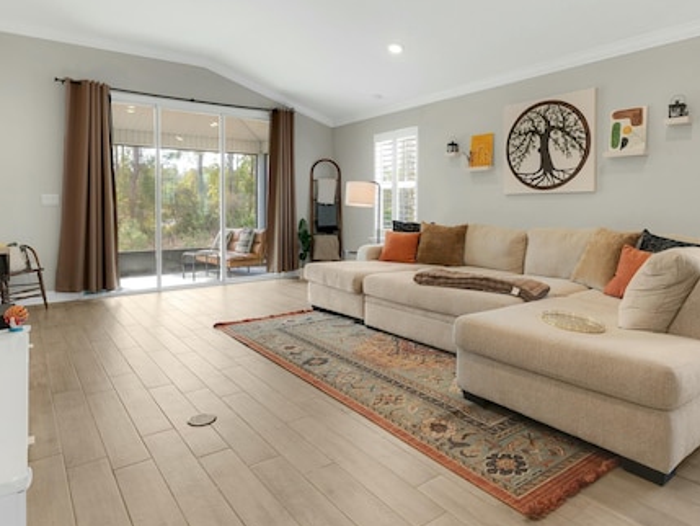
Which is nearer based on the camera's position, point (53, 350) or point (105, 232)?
point (53, 350)

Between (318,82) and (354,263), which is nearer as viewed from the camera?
(354,263)

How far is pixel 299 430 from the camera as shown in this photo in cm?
229

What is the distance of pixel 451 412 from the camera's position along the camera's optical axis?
96.9 inches

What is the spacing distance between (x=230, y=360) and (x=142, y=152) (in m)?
3.50

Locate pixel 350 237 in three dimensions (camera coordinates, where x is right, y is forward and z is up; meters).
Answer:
(-0.01, 6.95, 0.39)

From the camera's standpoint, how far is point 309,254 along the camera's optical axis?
7003 millimetres

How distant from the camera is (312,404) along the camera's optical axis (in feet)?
8.43

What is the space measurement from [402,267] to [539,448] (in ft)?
8.08

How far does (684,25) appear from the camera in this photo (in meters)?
3.36

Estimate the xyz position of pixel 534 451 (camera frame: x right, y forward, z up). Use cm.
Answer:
(79, 210, -80)

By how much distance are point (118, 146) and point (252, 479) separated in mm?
4764

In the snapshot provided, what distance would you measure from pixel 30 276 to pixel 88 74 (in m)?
2.33

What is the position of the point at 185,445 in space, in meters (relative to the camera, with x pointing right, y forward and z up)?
(-0.74, 2.14, -0.81)

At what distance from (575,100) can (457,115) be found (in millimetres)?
1326

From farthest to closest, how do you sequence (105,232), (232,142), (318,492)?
(232,142) > (105,232) > (318,492)

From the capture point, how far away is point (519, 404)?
232 cm

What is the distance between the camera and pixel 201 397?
2635 millimetres

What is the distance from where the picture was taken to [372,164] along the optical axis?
636 cm

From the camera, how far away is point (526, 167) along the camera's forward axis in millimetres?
4488

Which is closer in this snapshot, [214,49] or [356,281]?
[356,281]

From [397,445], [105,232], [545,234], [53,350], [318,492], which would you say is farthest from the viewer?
[105,232]

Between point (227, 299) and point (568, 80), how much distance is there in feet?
13.4
